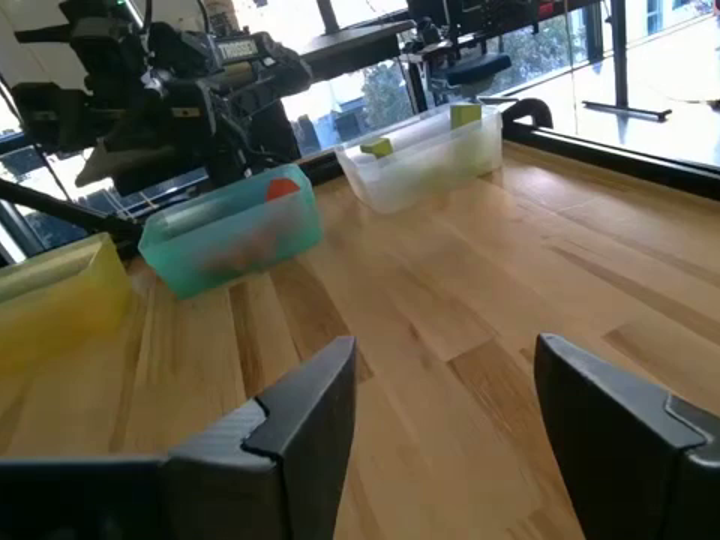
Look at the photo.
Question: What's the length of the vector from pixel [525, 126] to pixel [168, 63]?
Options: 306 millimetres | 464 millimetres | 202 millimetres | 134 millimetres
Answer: 464 millimetres

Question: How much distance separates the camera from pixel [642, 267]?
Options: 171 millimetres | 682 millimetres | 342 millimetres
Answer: 342 millimetres

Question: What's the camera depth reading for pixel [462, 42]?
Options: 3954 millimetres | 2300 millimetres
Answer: 2300 millimetres

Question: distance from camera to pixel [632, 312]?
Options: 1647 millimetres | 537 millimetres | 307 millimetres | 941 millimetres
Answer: 307 millimetres

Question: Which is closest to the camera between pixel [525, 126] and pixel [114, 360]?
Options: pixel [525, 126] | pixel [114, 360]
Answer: pixel [114, 360]

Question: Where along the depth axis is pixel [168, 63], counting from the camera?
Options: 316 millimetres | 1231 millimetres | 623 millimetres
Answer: 623 millimetres

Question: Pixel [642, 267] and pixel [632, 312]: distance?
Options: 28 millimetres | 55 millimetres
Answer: 55 millimetres

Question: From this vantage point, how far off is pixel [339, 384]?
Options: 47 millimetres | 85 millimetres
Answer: 85 millimetres

